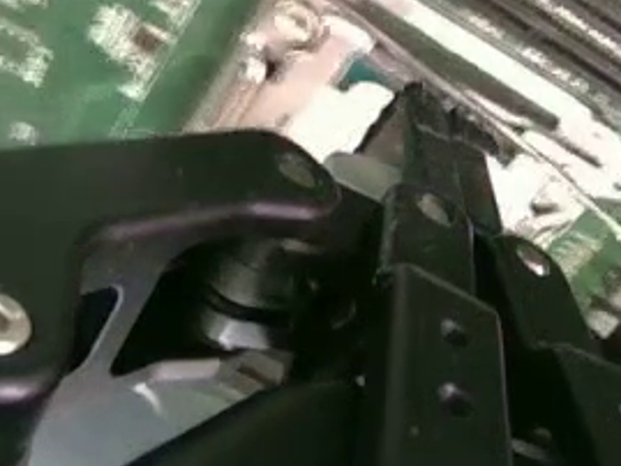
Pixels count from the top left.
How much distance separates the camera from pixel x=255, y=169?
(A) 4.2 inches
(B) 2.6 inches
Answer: A
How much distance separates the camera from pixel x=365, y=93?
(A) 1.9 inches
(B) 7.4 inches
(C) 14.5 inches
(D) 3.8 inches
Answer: B
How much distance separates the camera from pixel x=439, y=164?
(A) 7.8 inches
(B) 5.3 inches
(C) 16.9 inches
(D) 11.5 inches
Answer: B
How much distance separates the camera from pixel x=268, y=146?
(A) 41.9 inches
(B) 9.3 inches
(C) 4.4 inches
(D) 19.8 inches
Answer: C
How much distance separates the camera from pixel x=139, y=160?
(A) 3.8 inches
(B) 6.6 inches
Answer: A
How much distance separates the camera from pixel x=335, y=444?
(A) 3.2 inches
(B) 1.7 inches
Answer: A
